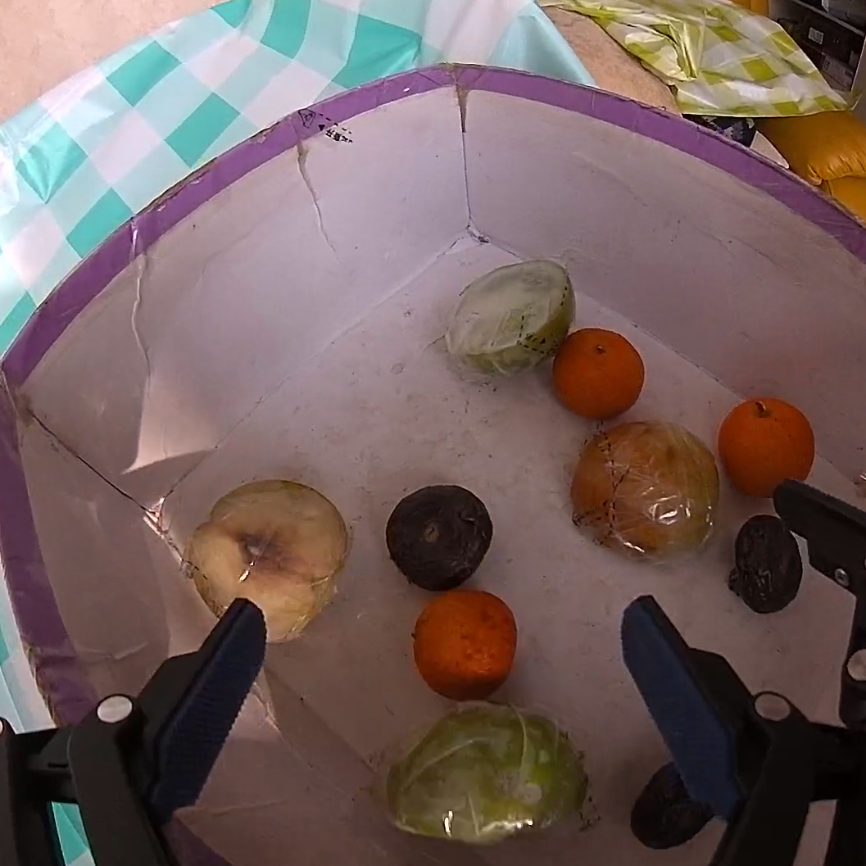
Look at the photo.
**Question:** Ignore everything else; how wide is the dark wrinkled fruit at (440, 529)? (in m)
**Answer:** about 0.04 metres

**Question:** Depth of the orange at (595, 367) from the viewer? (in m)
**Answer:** about 0.20 metres

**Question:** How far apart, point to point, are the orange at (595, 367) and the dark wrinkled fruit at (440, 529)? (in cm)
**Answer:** about 9 centimetres

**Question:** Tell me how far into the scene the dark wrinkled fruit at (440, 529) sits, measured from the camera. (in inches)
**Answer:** about 7 inches

